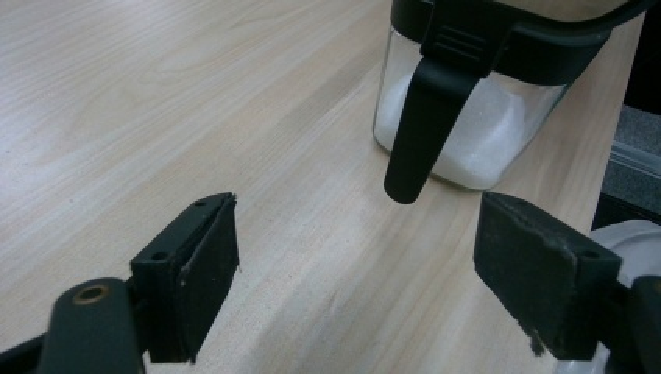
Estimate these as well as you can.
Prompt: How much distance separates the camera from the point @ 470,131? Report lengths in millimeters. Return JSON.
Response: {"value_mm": 140}

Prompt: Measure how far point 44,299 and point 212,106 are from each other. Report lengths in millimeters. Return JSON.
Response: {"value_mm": 123}

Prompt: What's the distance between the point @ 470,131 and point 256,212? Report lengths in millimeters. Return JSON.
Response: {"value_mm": 101}

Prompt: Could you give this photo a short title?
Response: Gripper Approaching a Black-Handled Container

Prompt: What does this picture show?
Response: Two dark gripper jaws reach over a light wood-grain surface toward a clear container with a black rim and handle and something white inside.

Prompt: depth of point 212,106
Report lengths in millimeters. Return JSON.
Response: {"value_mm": 202}

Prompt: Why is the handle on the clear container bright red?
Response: The handle is actually black, not red.

